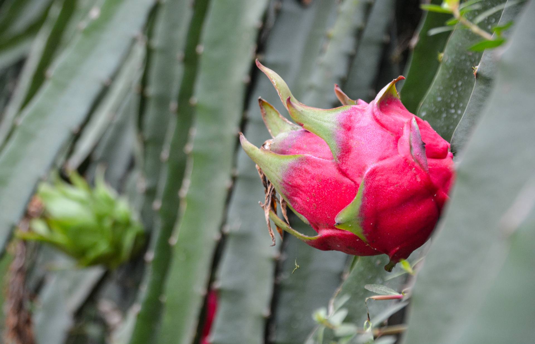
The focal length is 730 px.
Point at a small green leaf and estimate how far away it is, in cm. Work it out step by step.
Location: (381, 289)
Endpoints: (364, 286), (400, 294)
Size in pixels = √((400 - 364)² + (294 - 286)²) = 37 px
Actual size ≈ 2.1 cm
Distance from the camera = focal length · actual size / size in pixels = 730 · 2.1 / 37 = 41.4 cm
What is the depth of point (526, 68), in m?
0.288
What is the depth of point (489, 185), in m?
0.286
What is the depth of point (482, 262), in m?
0.283
